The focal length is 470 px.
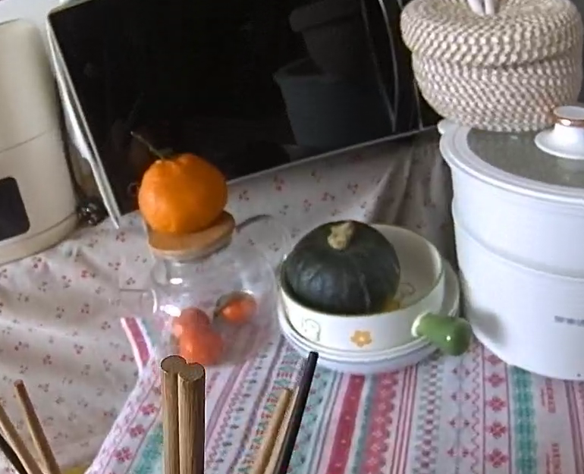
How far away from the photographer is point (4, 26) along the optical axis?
56.5 centimetres

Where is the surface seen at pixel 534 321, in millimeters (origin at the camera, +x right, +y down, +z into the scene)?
(199, 59, 420)

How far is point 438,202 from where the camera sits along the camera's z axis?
76.6 centimetres

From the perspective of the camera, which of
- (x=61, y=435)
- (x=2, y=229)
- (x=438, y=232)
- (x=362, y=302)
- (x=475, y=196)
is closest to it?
(x=475, y=196)

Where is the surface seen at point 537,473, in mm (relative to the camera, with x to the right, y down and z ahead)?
(194, 165, 366)

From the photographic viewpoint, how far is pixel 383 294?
47.6 cm

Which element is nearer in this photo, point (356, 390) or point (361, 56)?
point (356, 390)

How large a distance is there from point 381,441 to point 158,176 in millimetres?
297

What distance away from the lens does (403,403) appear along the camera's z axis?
0.454 metres

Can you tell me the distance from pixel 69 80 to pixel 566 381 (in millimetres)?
552

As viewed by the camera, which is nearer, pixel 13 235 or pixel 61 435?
pixel 13 235

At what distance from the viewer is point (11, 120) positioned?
1.925ft

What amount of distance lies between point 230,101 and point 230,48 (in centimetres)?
6.0

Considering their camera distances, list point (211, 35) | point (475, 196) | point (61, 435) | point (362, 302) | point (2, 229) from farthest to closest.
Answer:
1. point (61, 435)
2. point (2, 229)
3. point (211, 35)
4. point (362, 302)
5. point (475, 196)

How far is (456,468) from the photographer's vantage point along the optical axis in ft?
1.261

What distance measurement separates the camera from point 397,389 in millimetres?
468

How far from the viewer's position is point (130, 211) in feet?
2.165

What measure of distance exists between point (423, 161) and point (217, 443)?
0.474 metres

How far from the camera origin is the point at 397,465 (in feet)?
1.302

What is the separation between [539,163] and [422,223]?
355mm

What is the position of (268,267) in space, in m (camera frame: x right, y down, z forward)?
(-0.024, 0.031, 0.563)

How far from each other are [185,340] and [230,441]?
0.129 metres

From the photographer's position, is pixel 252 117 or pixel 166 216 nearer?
pixel 166 216
